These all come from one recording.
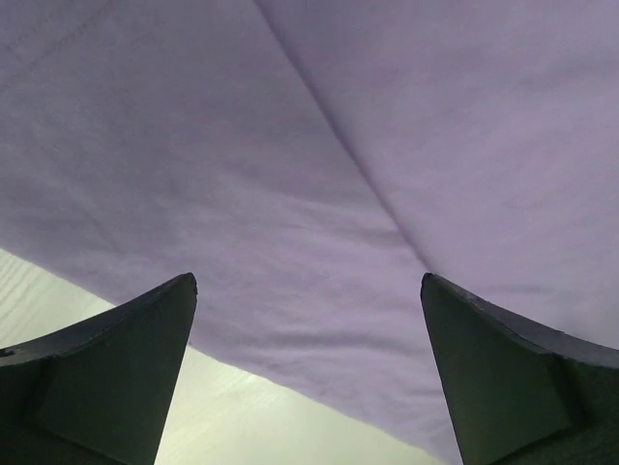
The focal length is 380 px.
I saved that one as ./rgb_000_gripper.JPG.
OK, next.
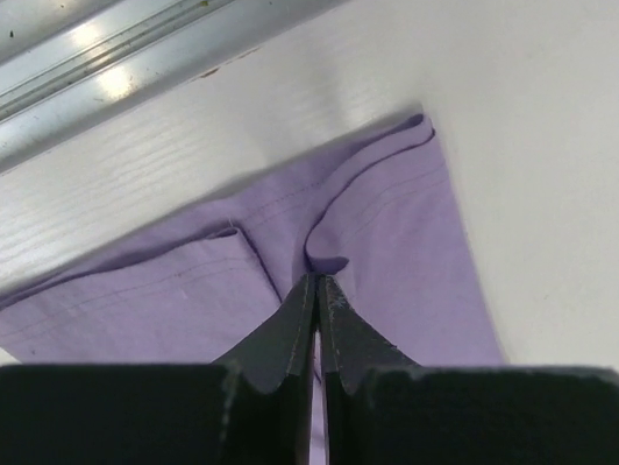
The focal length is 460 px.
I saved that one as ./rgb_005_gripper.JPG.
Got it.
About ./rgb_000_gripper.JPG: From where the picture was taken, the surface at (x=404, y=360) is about 29 centimeters away.
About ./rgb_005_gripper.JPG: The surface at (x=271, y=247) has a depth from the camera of 21 centimeters.
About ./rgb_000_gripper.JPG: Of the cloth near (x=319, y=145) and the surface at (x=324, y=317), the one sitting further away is the surface at (x=324, y=317).
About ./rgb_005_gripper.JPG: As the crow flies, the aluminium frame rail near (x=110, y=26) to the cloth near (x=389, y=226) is 14 centimeters.
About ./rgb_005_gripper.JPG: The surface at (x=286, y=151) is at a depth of 19 centimeters.
